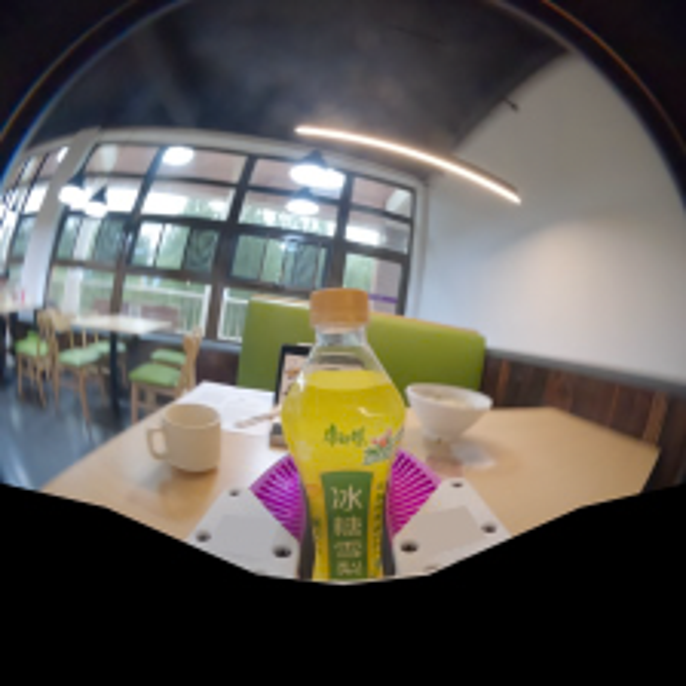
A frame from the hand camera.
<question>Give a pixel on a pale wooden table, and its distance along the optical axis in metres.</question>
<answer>(552, 460), 0.40 metres</answer>
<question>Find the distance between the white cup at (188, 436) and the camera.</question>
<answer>0.26 metres.</answer>
